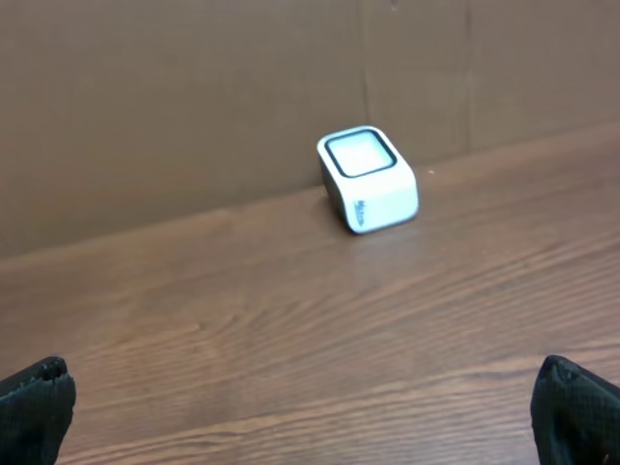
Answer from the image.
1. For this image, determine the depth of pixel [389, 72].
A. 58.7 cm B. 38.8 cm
A.
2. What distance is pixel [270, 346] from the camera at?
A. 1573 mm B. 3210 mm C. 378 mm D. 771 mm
C.
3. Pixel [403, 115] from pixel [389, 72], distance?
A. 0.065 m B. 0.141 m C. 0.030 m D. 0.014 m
A.
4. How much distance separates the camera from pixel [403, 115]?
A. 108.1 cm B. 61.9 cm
B.
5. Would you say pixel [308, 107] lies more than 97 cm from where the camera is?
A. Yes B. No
B.
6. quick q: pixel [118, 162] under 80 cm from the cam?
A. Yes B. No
A.
